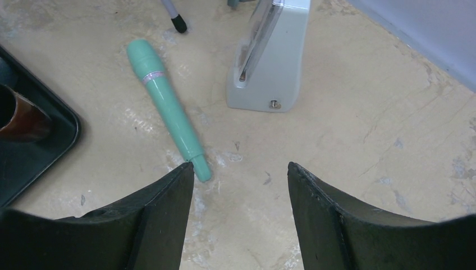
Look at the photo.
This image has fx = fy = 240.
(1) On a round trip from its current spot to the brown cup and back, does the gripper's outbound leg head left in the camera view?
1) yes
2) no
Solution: 1
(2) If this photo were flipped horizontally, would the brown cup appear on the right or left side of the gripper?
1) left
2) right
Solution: 2
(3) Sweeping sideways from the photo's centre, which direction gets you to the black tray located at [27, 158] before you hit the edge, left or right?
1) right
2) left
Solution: 2
